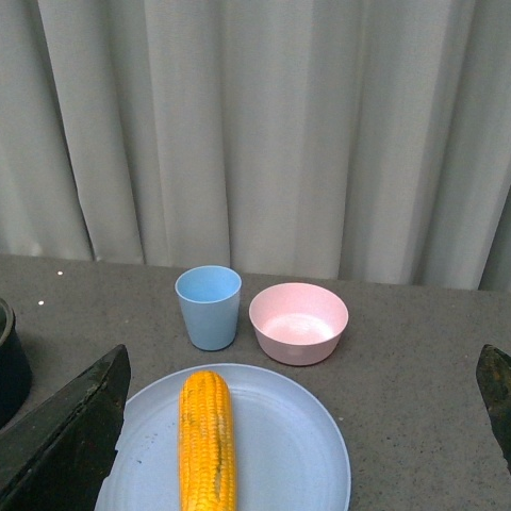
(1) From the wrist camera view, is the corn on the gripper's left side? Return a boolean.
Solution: true
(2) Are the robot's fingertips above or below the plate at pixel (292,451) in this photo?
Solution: above
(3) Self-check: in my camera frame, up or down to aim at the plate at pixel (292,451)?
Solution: down
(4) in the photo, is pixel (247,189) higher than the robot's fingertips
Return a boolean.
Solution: true
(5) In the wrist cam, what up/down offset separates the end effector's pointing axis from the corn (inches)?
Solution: 9.2 inches down
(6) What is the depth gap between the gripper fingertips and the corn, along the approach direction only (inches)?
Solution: 6.8 inches
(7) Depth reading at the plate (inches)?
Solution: 15.4 inches
